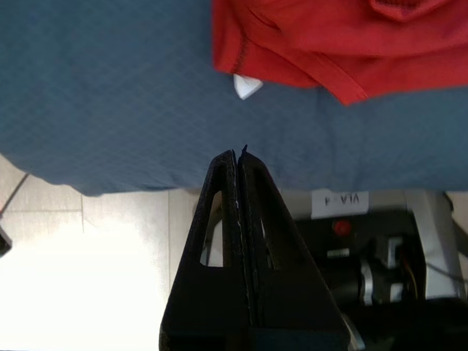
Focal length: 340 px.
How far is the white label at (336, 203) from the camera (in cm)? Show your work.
Physical span ≈ 9.9 cm
Endpoints: (312, 203), (368, 203)
Span in pixels = 368 − 312 = 56 px
Depth = focal length × physical span ÷ span in pixels = 340 × 9.9 ÷ 56 = 60.1 cm
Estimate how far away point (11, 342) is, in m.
0.889
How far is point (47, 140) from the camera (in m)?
0.233
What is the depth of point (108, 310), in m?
0.873
